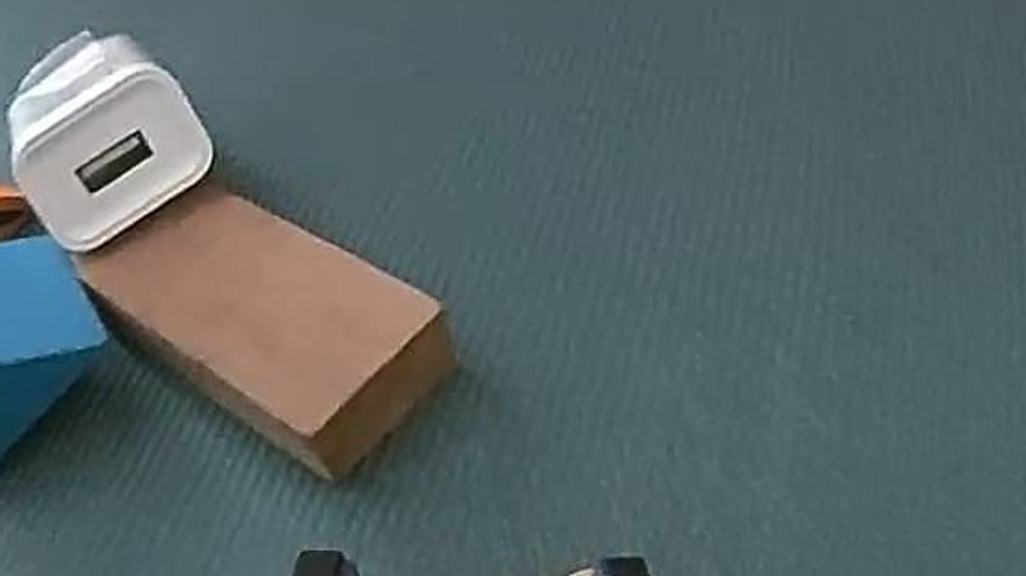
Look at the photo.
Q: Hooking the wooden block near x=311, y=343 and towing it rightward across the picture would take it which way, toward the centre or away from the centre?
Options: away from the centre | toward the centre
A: toward the centre
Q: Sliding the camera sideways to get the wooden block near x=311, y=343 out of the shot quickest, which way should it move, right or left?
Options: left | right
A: right
